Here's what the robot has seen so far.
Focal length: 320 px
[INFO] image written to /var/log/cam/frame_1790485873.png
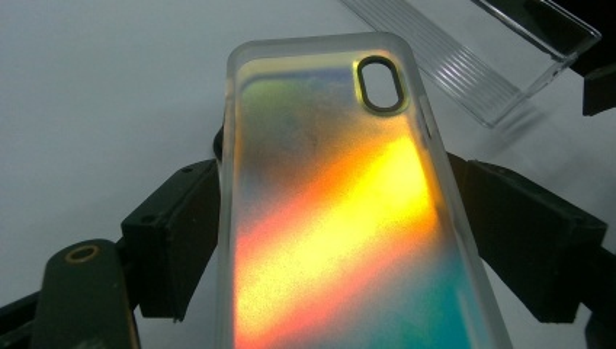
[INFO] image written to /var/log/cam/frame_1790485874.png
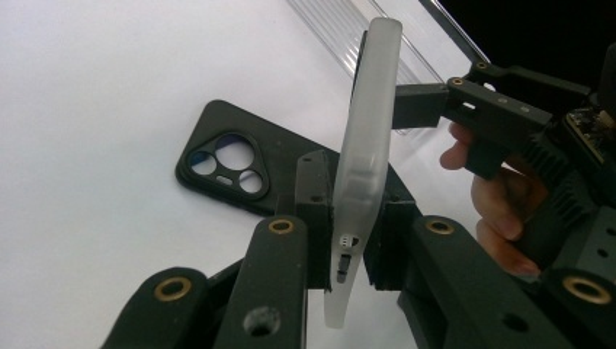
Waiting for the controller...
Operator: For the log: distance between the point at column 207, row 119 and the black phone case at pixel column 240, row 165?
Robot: approx 42 mm
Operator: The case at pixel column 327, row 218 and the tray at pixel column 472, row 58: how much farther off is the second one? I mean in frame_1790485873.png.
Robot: 245 mm.
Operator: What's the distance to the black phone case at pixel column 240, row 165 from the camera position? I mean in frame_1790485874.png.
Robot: It's 238 mm away.
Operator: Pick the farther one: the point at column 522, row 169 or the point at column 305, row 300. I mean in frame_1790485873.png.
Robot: The point at column 522, row 169 is the more distant one.
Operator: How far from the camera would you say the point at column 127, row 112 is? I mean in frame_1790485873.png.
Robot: Maybe 181 mm.
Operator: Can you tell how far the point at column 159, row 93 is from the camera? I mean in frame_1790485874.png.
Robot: It's about 239 mm away.
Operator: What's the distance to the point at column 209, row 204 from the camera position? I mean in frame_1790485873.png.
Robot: 88 mm or so.
